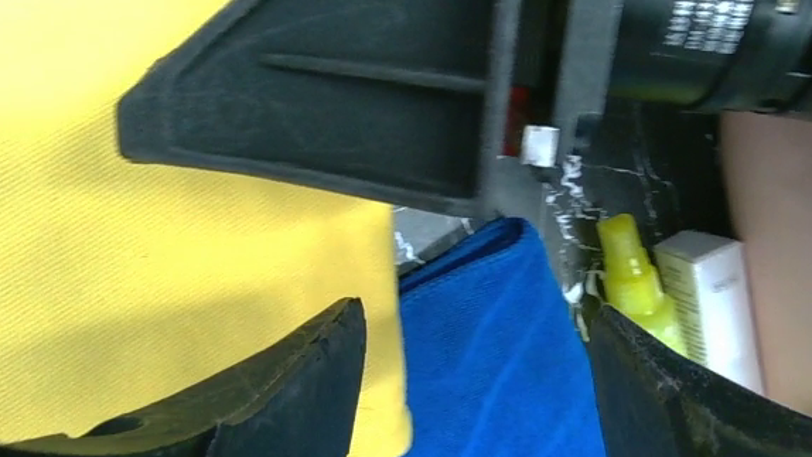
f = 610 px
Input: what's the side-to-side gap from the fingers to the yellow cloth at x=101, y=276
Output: 0.101 metres to the left to line up with the yellow cloth.
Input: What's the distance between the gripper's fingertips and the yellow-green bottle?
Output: approx 0.133 metres
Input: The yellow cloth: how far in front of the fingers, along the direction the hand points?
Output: 0.016 metres more.
